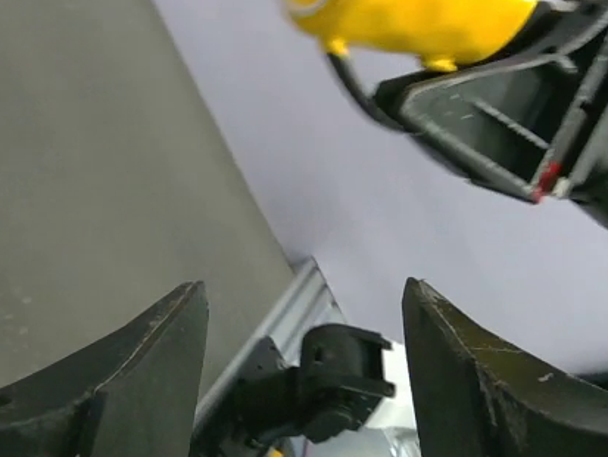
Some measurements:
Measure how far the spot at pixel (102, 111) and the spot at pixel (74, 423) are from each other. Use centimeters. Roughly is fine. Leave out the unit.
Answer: 52
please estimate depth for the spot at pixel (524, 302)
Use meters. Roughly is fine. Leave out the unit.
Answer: 0.77
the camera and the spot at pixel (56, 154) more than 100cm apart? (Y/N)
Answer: N
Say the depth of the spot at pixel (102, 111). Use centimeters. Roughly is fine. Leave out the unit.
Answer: 54
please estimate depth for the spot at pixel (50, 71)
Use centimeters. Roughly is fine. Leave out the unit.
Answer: 50
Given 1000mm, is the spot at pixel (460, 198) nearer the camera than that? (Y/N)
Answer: Y
